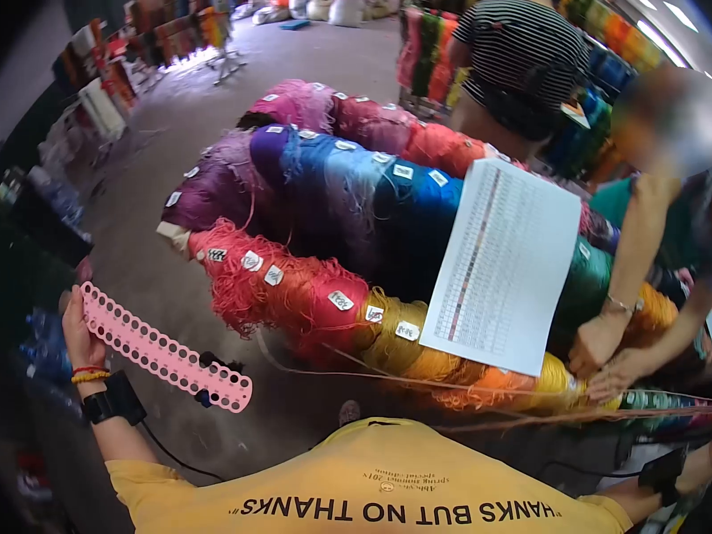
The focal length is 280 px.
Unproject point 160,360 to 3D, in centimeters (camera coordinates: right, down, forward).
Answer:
(-25.4, 11.9, 27.3)

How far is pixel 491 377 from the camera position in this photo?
1.121 feet

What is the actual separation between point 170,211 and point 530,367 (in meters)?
0.599

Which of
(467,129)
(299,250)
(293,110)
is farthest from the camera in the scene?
(467,129)

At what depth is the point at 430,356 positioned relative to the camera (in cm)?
34.8

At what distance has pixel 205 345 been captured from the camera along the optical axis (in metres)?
1.280

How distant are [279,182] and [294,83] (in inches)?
10.59

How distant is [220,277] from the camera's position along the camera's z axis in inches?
14.42

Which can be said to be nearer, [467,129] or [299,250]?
[299,250]

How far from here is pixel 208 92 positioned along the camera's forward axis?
2.022m

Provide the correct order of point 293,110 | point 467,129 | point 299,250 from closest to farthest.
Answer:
point 293,110 → point 299,250 → point 467,129

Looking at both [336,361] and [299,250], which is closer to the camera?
[299,250]

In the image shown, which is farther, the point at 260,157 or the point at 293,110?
the point at 293,110

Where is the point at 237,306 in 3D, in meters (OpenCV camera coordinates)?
(-0.173, 0.057, 0.372)

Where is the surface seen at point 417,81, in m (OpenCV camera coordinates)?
(0.374, -1.171, 1.410)

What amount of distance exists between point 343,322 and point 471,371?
19.6 centimetres

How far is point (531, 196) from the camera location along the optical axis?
1.140 ft

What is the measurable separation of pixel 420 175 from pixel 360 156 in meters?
0.097

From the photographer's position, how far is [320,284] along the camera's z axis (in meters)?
0.370

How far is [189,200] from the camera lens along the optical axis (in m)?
0.356

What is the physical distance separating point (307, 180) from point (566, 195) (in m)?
0.426

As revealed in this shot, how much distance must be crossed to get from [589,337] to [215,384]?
569 mm

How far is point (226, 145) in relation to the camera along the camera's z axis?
0.399 meters
